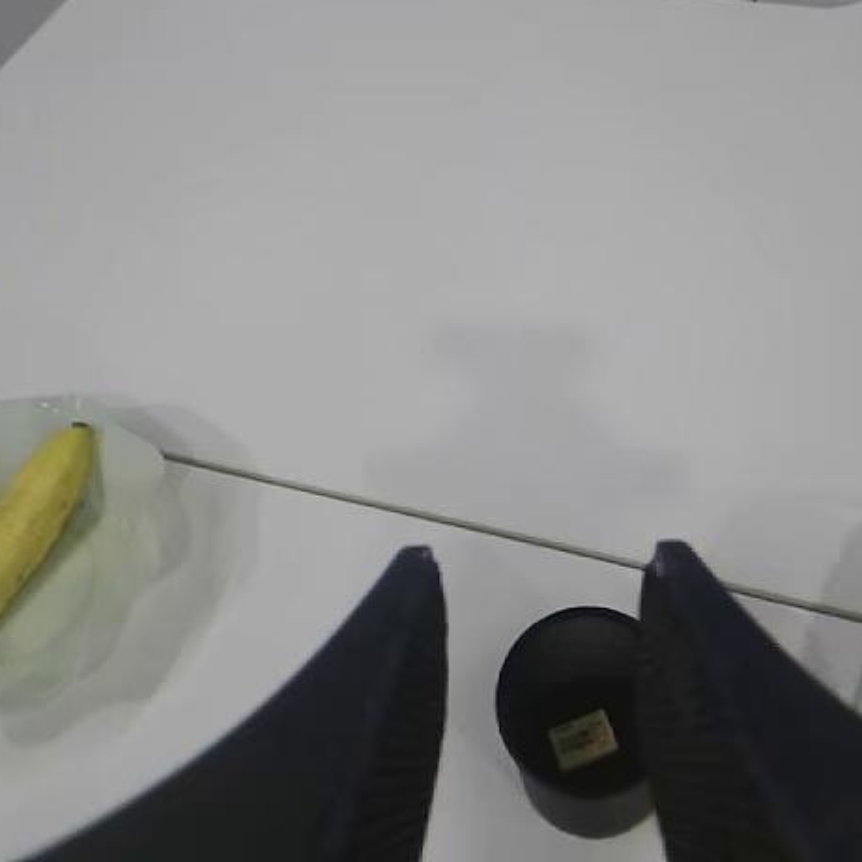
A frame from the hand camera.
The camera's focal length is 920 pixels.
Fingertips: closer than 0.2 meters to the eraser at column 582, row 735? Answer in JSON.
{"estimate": false}

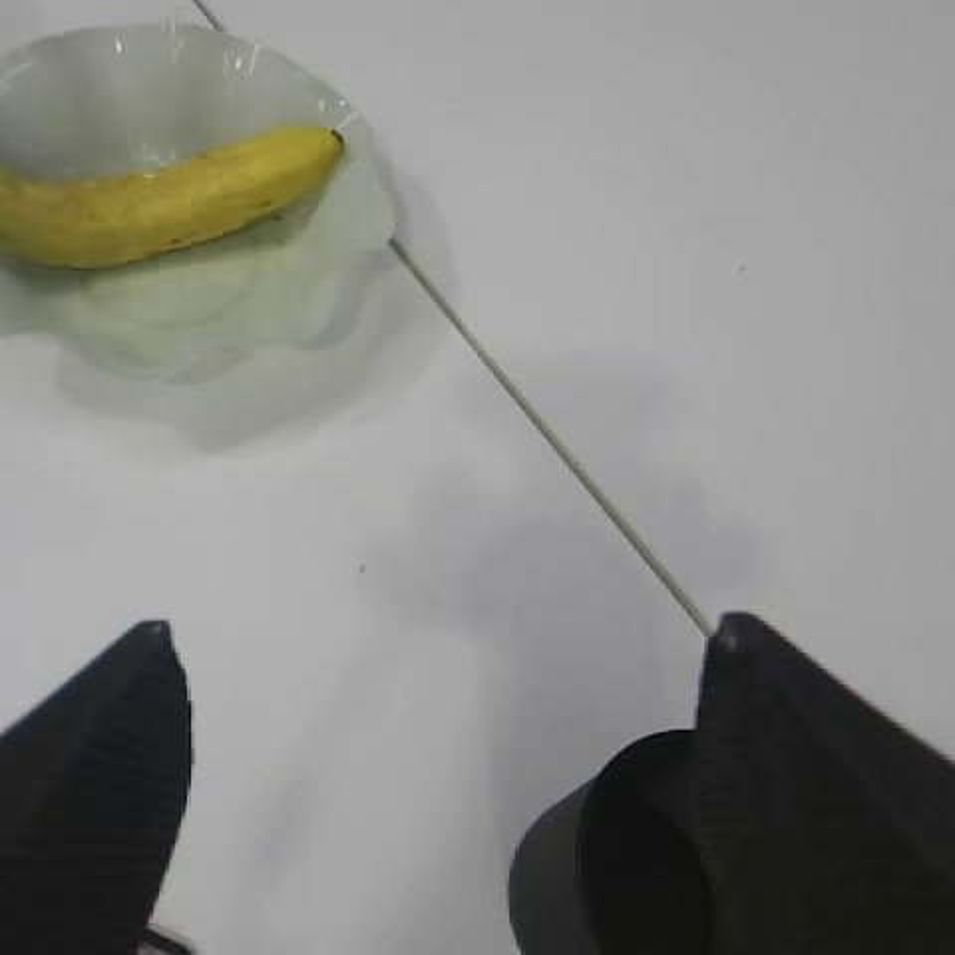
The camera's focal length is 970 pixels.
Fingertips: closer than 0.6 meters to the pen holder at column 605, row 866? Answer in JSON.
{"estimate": true}

